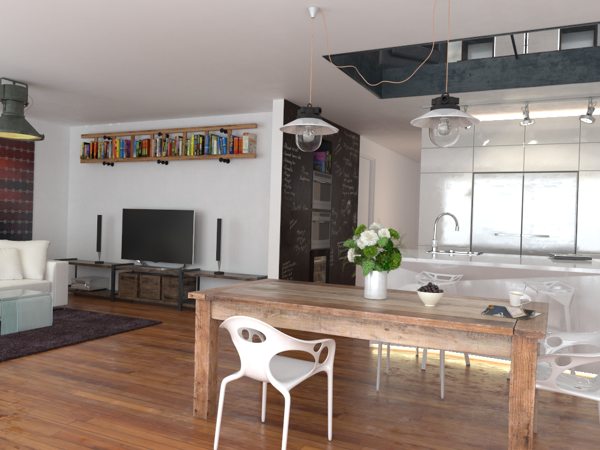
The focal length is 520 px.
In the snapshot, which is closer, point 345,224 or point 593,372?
point 593,372

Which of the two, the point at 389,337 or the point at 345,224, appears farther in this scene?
the point at 345,224

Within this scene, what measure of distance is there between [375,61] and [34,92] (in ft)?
12.3

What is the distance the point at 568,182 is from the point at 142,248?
534 centimetres

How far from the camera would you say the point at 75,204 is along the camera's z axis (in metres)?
7.89

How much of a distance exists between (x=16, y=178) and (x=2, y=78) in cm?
232

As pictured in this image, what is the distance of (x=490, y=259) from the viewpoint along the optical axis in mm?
4589

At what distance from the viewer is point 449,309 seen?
107 inches

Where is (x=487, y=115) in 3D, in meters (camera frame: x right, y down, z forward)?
(2.24, -1.31, 6.21)

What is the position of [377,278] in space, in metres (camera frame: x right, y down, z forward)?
(0.44, 0.31, 2.97)

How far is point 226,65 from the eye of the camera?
4534 millimetres

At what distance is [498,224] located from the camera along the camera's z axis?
20.2 feet

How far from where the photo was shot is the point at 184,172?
22.9ft

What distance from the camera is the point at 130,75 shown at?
4930 millimetres

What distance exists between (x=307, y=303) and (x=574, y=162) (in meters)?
4.41

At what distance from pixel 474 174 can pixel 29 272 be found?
536 centimetres

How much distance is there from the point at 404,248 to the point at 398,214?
7.04 m

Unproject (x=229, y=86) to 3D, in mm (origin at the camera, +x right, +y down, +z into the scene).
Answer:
(-705, -1395, 5232)

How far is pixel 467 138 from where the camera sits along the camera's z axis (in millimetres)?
6302

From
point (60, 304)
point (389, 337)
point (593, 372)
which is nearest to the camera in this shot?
point (389, 337)

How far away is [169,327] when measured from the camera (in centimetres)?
550

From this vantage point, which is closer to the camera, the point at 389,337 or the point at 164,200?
the point at 389,337

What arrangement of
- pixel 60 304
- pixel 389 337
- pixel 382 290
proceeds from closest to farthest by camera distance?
pixel 389 337, pixel 382 290, pixel 60 304
